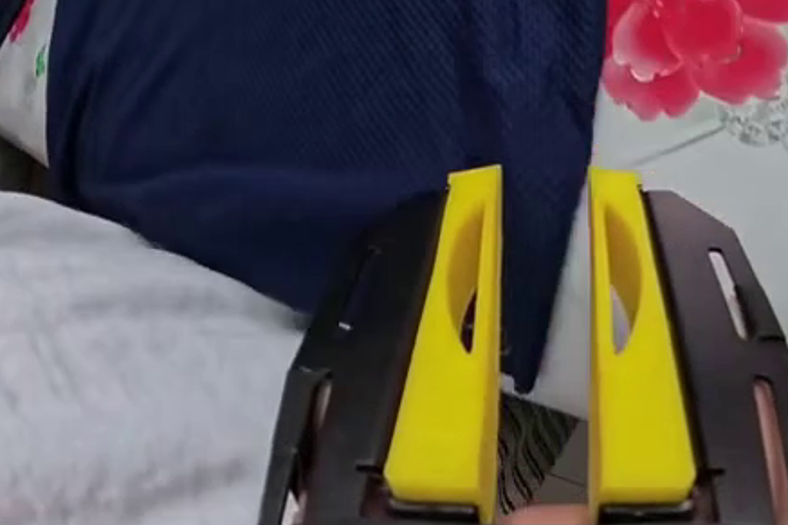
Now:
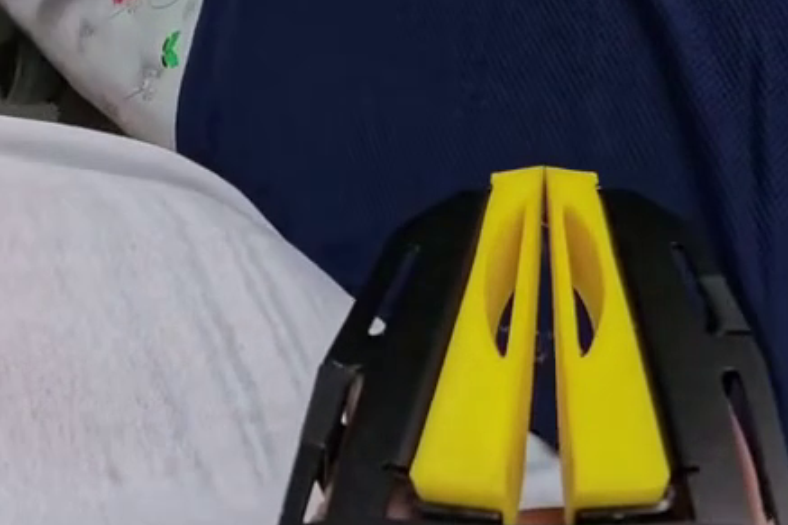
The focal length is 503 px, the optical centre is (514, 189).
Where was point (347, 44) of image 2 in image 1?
out of view
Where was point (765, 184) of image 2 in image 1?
out of view
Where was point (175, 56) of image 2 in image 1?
[43, 68]
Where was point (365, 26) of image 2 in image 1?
out of view
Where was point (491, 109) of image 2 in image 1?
out of view
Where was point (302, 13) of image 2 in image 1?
out of view
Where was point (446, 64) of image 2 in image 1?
out of view
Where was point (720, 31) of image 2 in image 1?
out of view
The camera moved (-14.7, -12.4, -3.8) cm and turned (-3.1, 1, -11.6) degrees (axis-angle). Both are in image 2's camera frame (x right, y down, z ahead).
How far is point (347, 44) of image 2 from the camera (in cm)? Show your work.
Match in image 1: out of view, so can't triangulate
Depth ≈ 33.3 cm
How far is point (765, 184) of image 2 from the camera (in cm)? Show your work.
Match in image 1: out of view, so can't triangulate
Depth ≈ 25.9 cm
